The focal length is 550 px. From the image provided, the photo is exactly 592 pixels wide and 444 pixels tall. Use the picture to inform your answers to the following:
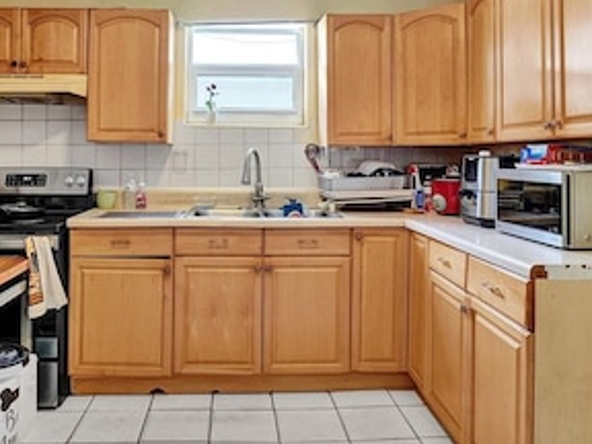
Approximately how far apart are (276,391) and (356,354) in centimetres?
46

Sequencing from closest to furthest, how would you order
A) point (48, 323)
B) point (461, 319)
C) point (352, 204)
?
point (461, 319) → point (48, 323) → point (352, 204)

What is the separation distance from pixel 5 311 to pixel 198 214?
1.07 m

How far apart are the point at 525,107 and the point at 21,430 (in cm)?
257

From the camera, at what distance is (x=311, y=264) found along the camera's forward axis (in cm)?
292

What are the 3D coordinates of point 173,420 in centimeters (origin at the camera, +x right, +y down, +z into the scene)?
(-58, 90, 266)

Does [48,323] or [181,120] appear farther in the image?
[181,120]

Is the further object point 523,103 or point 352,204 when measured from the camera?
point 352,204

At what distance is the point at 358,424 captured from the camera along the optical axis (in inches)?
106

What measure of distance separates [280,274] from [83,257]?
101 cm

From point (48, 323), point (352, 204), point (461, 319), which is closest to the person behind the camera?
point (461, 319)

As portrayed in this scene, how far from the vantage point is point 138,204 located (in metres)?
3.32

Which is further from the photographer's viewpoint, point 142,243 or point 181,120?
point 181,120

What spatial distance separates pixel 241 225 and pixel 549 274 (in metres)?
1.49

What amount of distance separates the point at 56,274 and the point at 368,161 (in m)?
1.95

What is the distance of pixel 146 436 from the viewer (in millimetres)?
2505

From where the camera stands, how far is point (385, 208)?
11.0ft

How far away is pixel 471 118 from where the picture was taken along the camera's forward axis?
2.98 metres

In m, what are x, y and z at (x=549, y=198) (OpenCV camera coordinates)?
(0.93, -0.10, 2.15)

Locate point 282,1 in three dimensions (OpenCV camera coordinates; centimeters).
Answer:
(-9, -140, 334)

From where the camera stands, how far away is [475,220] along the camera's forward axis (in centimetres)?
277

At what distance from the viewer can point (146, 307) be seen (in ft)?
9.30

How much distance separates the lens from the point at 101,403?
9.16ft
